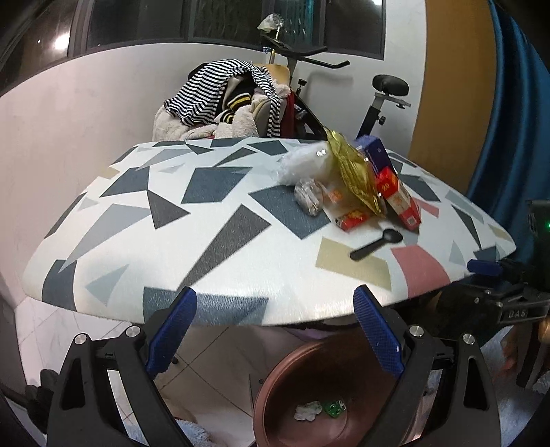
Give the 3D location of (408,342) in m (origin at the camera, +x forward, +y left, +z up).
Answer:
(0.061, -0.052, -0.044)

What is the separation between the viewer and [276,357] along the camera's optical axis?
0.562 metres

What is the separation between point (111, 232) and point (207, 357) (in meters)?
0.502

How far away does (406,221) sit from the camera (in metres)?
0.263

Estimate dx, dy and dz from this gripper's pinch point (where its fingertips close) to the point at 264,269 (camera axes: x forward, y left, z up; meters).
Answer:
(0.075, 0.009, -0.005)

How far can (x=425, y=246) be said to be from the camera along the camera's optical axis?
9.49 inches

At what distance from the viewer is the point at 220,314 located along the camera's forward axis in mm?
167

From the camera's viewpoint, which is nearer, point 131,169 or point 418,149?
point 131,169

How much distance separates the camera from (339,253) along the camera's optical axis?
0.228 metres

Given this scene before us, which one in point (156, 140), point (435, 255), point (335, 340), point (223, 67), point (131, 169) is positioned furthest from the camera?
point (156, 140)

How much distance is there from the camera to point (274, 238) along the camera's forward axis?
0.795ft

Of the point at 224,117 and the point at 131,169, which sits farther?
the point at 224,117

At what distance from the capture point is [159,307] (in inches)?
6.34

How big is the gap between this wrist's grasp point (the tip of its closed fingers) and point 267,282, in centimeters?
6.5

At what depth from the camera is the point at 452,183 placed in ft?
1.931

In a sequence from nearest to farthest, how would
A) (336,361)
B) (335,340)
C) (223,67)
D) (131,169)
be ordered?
(335,340) → (336,361) → (131,169) → (223,67)

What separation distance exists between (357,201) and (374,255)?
95 millimetres

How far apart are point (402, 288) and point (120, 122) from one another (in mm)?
1220

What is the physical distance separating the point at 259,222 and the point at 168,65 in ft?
3.823

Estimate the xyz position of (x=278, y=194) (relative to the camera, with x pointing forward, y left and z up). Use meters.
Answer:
(0.328, -0.009, 0.054)

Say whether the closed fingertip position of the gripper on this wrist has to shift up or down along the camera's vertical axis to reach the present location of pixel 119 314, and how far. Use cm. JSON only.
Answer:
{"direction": "down", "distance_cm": 4.8}

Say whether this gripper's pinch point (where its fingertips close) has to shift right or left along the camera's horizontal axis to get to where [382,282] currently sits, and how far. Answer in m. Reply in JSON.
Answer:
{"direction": "right", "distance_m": 0.115}

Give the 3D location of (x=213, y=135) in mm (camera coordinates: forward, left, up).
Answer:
(820, 258, 398)

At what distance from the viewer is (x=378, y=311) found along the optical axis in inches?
3.18

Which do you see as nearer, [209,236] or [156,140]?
[209,236]

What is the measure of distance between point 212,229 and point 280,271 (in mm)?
101

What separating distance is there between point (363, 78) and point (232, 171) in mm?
1265
